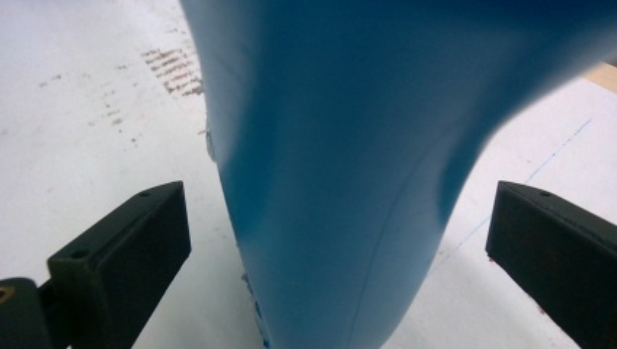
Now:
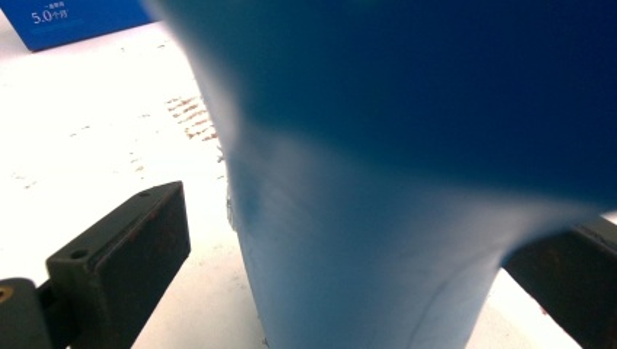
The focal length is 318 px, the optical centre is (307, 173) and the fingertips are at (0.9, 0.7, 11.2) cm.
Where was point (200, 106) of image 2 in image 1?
[180, 60]
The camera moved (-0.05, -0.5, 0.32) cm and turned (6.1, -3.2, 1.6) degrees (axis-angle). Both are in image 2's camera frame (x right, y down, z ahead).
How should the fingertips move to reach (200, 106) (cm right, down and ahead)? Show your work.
Same point in image 1: (180, 60)
Lens distortion: small
With the camera's turn undone = (180, 60) rotated by (-6.1, 3.2, -1.6) degrees = (201, 102)
Shift in y = 102 − 106 = -4 px, too small to triangulate
Depth ≈ 26.4 cm
Right of the camera = (x − centre x) × depth ÷ focal length = (200 − 307) × 26.4 ÷ 318 = -8.9 cm
Down from the camera = (y − centre y) × depth ÷ focal length = (106 − 173) × 26.4 ÷ 318 = -5.6 cm
From the fingertips = (right, down, depth) − fingertips = (-8.9, -5.6, 26.4) − (0.9, 0.7, 11.2) = (-9.8, -6.3, 15.2) cm
Between the fingers? no
